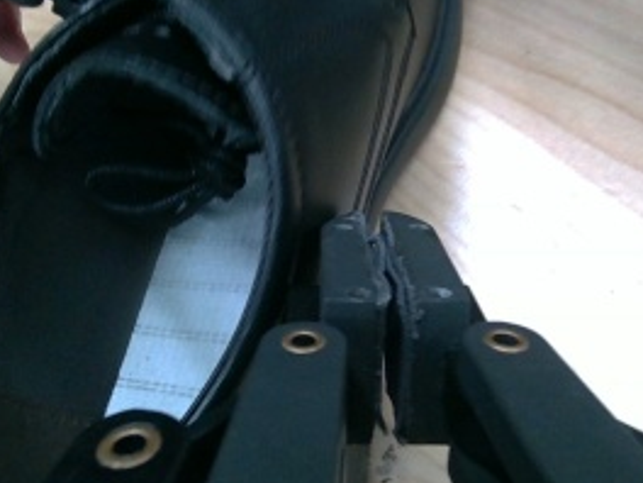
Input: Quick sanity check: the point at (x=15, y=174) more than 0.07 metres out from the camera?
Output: Yep
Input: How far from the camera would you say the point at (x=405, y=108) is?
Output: The depth is 0.181 metres.
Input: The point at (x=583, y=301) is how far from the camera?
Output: Close to 0.147 metres.
